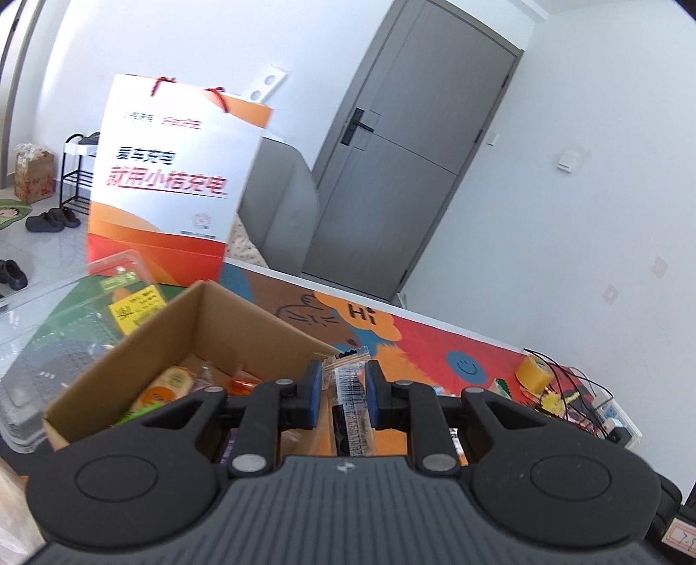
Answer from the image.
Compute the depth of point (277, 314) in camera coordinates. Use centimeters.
~46.4cm.
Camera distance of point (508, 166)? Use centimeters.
~145.3cm.
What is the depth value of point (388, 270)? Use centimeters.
~219.3cm.
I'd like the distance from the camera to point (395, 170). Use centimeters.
~184.2cm.
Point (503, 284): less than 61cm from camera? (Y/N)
N.
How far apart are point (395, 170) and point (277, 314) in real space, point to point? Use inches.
~64.1in.
